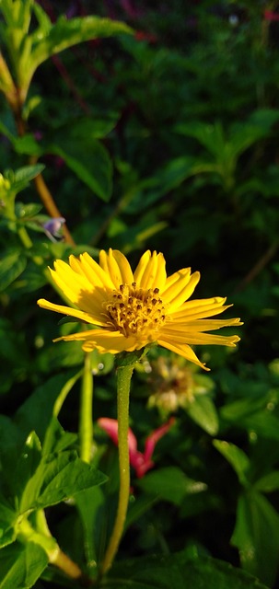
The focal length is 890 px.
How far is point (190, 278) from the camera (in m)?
0.16
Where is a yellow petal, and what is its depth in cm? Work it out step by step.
Location: (103, 340)
Opposite edges: (54, 340), (140, 346)
Apparent size = sqrt((140 - 54)^2 + (346 - 340)^2) = 86 px
Physical size ≈ 1.3 cm
Depth = focal length * physical size / apparent size = 890 * 1.3 / 86 = 13.5 cm
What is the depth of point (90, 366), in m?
0.18
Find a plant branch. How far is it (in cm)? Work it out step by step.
Location: (122, 462)
Opposite edges: (102, 574), (126, 366)
Apparent size = sqrt((126 - 102)^2 + (574 - 366)^2) = 209 px
Physical size ≈ 3.4 cm
Depth = focal length * physical size / apparent size = 890 * 3.4 / 209 = 14.5 cm
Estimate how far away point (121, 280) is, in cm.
16.0
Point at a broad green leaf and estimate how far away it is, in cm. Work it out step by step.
Location: (63, 40)
Opposite edges: (18, 60), (123, 23)
Apparent size = sqrt((123 - 18)^2 + (60 - 23)^2) = 111 px
Physical size ≈ 2.5 cm
Depth = focal length * physical size / apparent size = 890 * 2.5 / 111 = 20.0 cm
